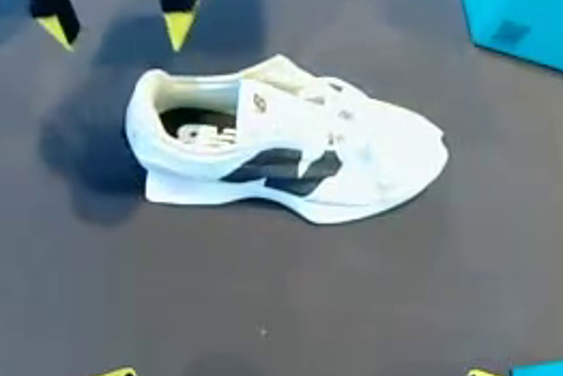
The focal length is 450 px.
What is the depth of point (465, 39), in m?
0.544
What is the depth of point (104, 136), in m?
0.418
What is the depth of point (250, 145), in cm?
33.3
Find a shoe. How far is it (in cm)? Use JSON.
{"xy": [284, 142], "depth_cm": 33.8}
